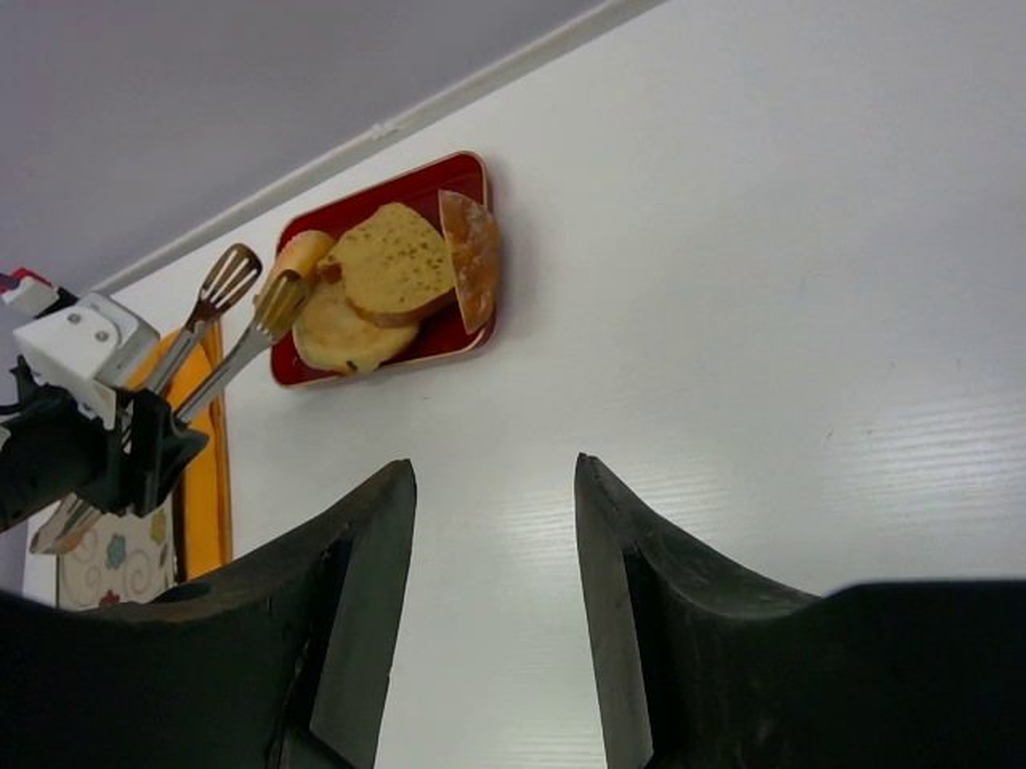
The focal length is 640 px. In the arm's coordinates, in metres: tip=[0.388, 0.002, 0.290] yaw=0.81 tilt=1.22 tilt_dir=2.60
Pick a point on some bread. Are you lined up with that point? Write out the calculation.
Bread: at (393, 263)
Where the gripper would land if lowered vertically: (742, 528)
Error right in the image ≈ -0.220 m
Error up in the image ≈ 0.202 m
Image right, in the arm's axes = (cos(yaw), sin(yaw)) = (cos(0.81), sin(0.81)) = (0.689, 0.724)
Image up, in the arm's axes = (-sin(yaw), cos(yaw)) = (-0.724, 0.689)
Move = error right × image right + error up × image up = -0.220 × (0.689, 0.724) + 0.202 × (-0.724, 0.689) = (-0.298, -0.020) m
New position = tip + move = (0.388, 0.002) + (-0.298, -0.020) = (0.090, -0.018) m
Distance to move = √((-0.298)² + (-0.020)²) = 0.299 m
Lined up (within 0.02 m)? 0.299 ≥ 0.02, so no
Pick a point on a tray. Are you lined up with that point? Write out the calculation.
Tray: at (460, 172)
Where the gripper would land if lowered vertically: (742, 528)
Error right in the image ≈ -0.180 m
Error up in the image ≈ 0.283 m
Image right, in the arm's axes = (cos(yaw), sin(yaw)) = (cos(0.81), sin(0.81)) = (0.689, 0.724)
Image up, in the arm's axes = (-sin(yaw), cos(yaw)) = (-0.724, 0.689)
Move = error right × image right + error up × image up = -0.180 × (0.689, 0.724) + 0.283 × (-0.724, 0.689) = (-0.329, 0.065) m
New position = tip + move = (0.388, 0.002) + (-0.329, 0.065) = (0.059, 0.067) m
Distance to move = √((-0.329)² + 0.065²) = 0.335 m
Lined up (within 0.02 m)? 0.335 ≥ 0.02, so no
